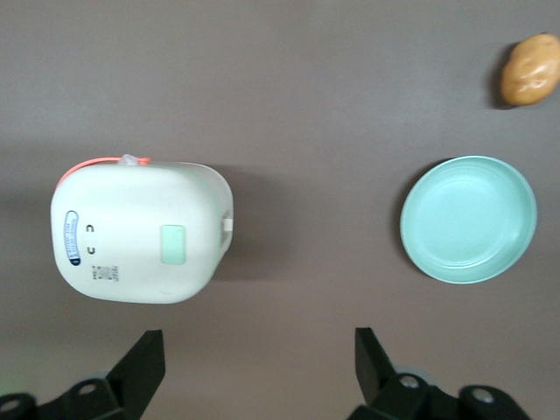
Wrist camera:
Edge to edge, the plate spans 8 inches.
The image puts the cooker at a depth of 14 inches.
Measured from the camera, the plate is 20 inches away.
